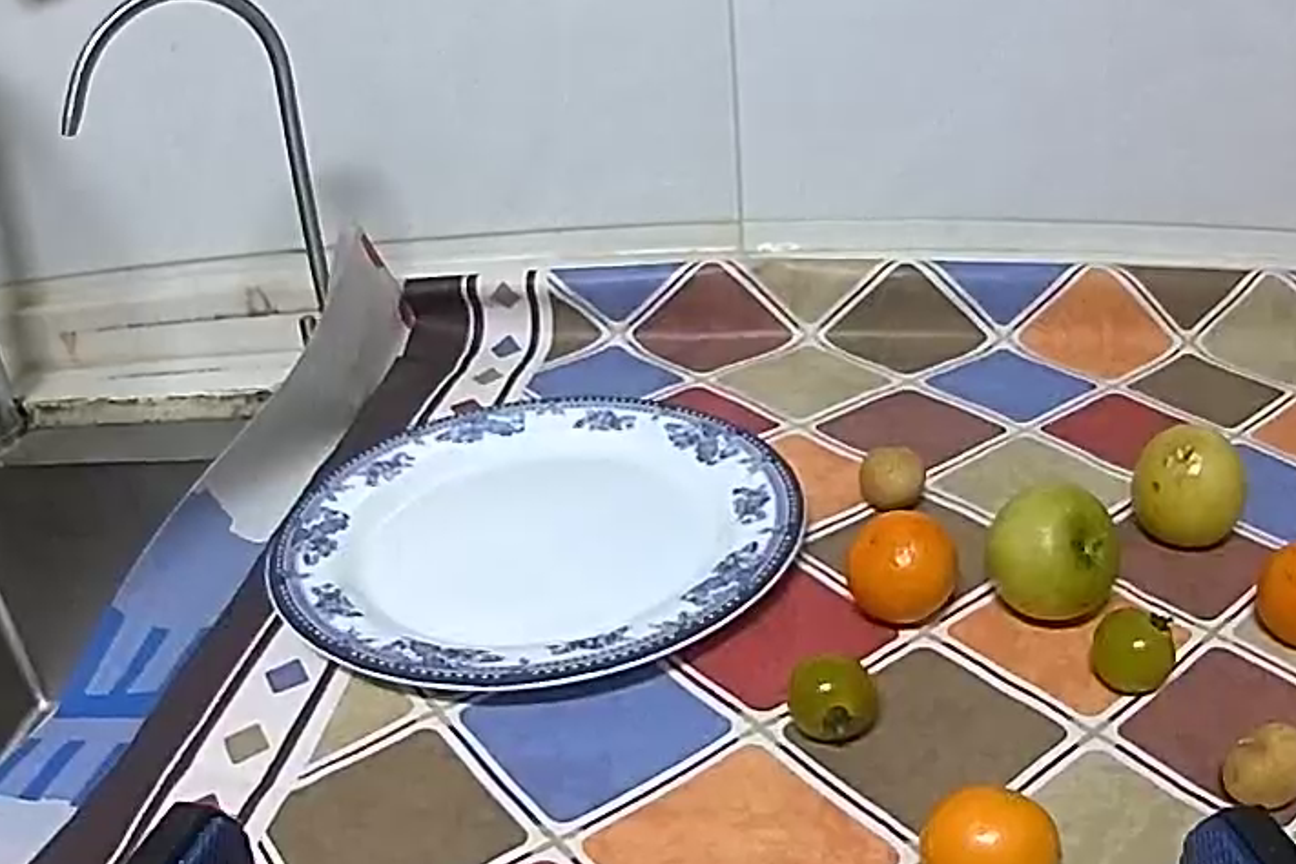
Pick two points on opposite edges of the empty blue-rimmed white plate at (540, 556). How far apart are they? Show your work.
Physical size ~ 21.5 cm
Opposite edges: (271, 578), (803, 512)
Size in the image = sqrt((803 - 271)**2 + (578 - 512)**2) = 536 px
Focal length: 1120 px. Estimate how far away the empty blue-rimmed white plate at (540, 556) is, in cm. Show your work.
Distance from the camera = focal length * physical size / size in the image = 1120 * 21.5 / 536 = 44.9 cm
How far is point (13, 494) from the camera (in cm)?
57.1
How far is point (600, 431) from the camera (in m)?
0.529
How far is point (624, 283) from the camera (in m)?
0.625
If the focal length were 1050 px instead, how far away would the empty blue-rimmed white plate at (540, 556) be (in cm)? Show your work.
Distance from the camera = focal length * physical size / size in the image = 1050 * 21.5 / 536 = 42.1 cm
